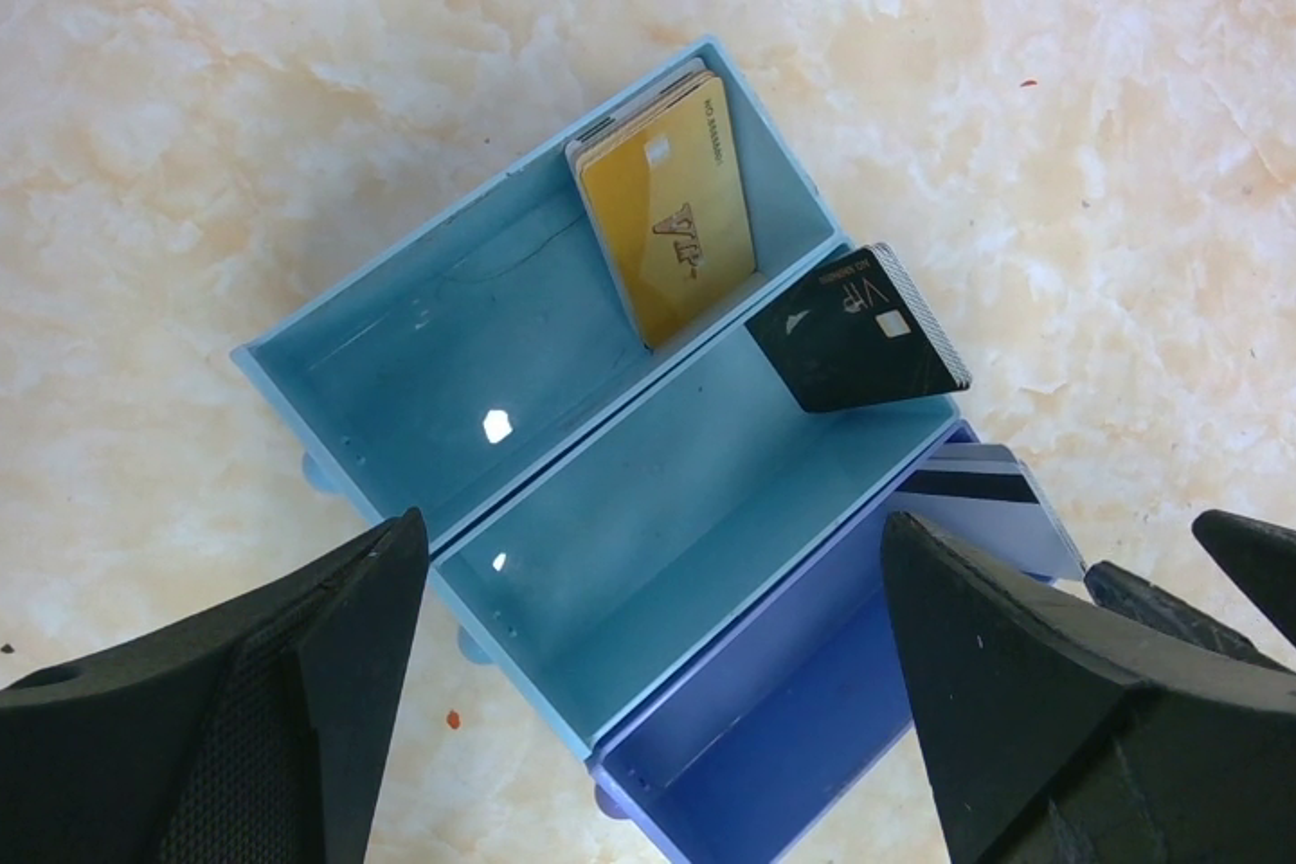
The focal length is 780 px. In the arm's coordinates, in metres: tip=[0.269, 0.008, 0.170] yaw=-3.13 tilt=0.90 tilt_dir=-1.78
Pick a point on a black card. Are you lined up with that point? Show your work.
Black card: pixel (848, 333)
Where the gripper would land if lowered straight down: (542, 484)
Error right in the image ≈ 0.096 m
Error up in the image ≈ 0.053 m
Image right, in the arm's axes = (cos(yaw), sin(yaw)) = (cos(-3.13), sin(-3.13)) = (-1.000, -0.012)
Image up, in the arm's axes = (-sin(yaw), cos(yaw)) = (0.012, -1.000)
Move = error right × image right + error up × image up = 0.096 × (-1.000, -0.012) + 0.053 × (0.012, -1.000) = (-0.095, -0.054) m
Target = tip + move = (0.269, 0.008) + (-0.095, -0.054) = (0.174, -0.046) m
Distance to move = √((-0.095)² + (-0.054)²) = 0.109 m
Lined up (within 0.02 m)? 0.109 ≥ 0.02, so no
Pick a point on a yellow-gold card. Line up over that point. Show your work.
Yellow-gold card: pixel (657, 179)
Where the gripper would land if lowered straight down: (542, 484)
Error right in the image ≈ 0.027 m
Error up in the image ≈ 0.100 m
Image right, in the arm's axes = (cos(yaw), sin(yaw)) = (cos(-3.13), sin(-3.13)) = (-1.000, -0.012)
Image up, in the arm's axes = (-sin(yaw), cos(yaw)) = (0.012, -1.000)
Move = error right × image right + error up × image up = 0.027 × (-1.000, -0.012) + 0.100 × (0.012, -1.000) = (-0.026, -0.100) m
Target = tip + move = (0.269, 0.008) + (-0.026, -0.100) = (0.243, -0.092) m
Distance to move = √((-0.026)² + (-0.100)²) = 0.103 m
Lined up to begin with (within 0.02 m)? 0.103 ≥ 0.02, so no
